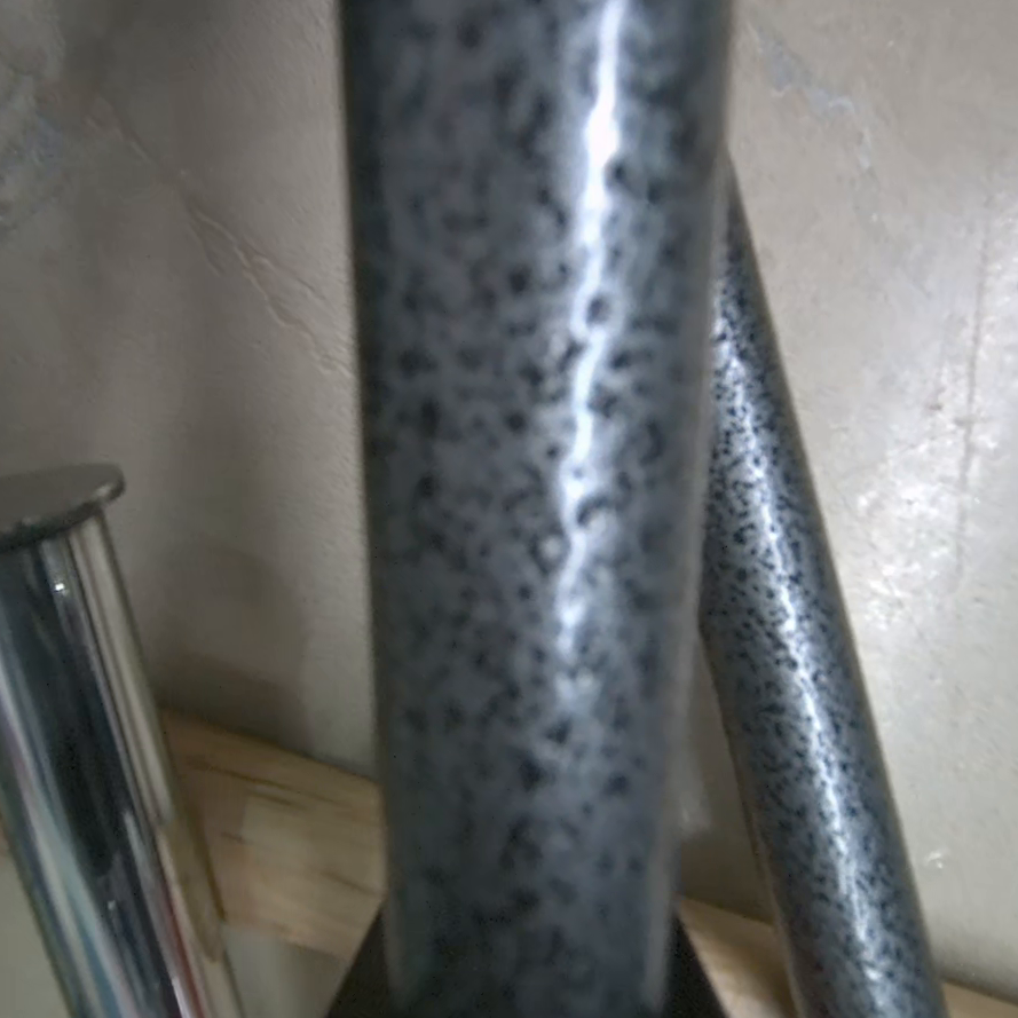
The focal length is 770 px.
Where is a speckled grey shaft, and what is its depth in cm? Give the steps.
Pixel: (773, 609)
Edges: (724, 713), (862, 678)
Size in pixels = sqrt((862 - 724)**2 + (713 - 678)**2) = 142 px
Actual size ~ 2.2 cm
Depth = focal length * actual size / size in pixels = 770 * 2.2 / 142 = 11.9 cm
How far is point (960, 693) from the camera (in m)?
0.144
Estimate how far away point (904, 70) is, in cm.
12.5
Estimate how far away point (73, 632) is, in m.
0.100
